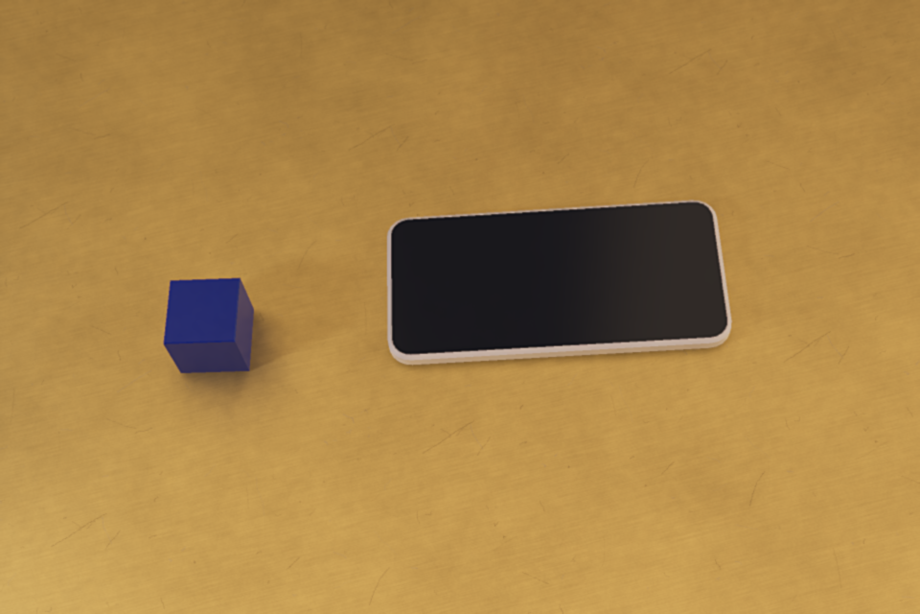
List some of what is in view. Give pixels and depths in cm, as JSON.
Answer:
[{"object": "phone", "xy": [556, 283], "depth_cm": 60.8}]

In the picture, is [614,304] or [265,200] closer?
[614,304]

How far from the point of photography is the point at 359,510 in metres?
0.573

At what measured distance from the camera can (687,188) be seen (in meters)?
0.637

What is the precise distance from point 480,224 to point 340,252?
6.8 centimetres

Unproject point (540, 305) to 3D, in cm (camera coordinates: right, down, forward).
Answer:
(3.7, -0.1, 60.4)

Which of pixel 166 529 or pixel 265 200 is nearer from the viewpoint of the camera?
pixel 166 529

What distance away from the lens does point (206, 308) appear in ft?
1.925

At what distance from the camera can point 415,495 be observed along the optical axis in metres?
0.574

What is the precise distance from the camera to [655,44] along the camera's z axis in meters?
0.677

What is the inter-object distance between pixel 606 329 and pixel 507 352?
4.6 cm

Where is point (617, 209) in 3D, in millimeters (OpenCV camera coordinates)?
(74, -46, 624)

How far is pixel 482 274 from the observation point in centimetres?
61.3

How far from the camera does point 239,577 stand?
1.846 feet

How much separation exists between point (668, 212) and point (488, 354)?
0.363ft

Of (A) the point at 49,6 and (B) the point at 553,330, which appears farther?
(A) the point at 49,6

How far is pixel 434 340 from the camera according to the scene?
0.599 m

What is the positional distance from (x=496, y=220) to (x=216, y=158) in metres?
0.148
